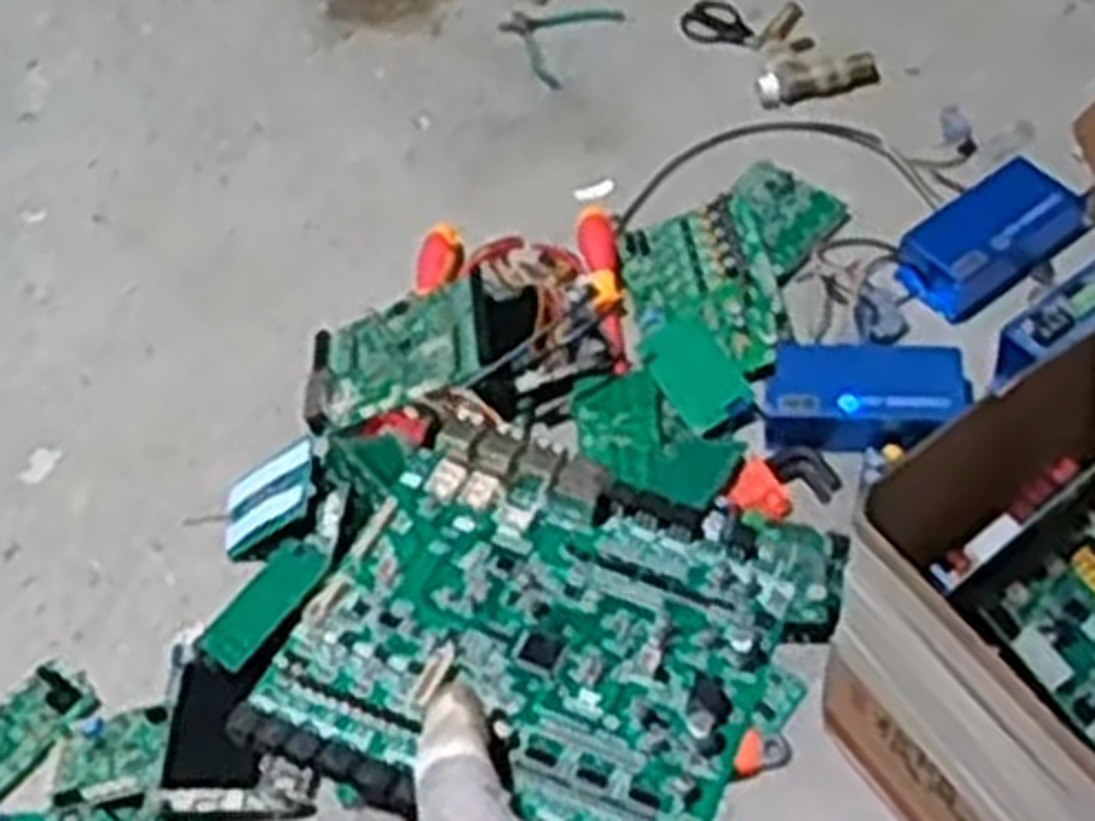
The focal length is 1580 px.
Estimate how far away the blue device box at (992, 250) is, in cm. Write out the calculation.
Edges: (913, 297), (1069, 187)
Real size across the line of sight ≈ 16.5 cm
Size in pixels = sqrt((1069 - 913)^2 + (297 - 187)^2) = 191 px
Distance from the camera = focal length * real size / size in pixels = 1580 * 16.5 / 191 = 136.5 cm
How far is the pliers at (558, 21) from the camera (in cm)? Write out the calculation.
Edges: (502, 22), (625, 21)
Real size across the line of sight ≈ 12.9 cm
Size in pixels = sqrt((625 - 502)^2 + (22 - 21)^2) = 123 px
Distance from the camera = focal length * real size / size in pixels = 1580 * 12.9 / 123 = 165.7 cm
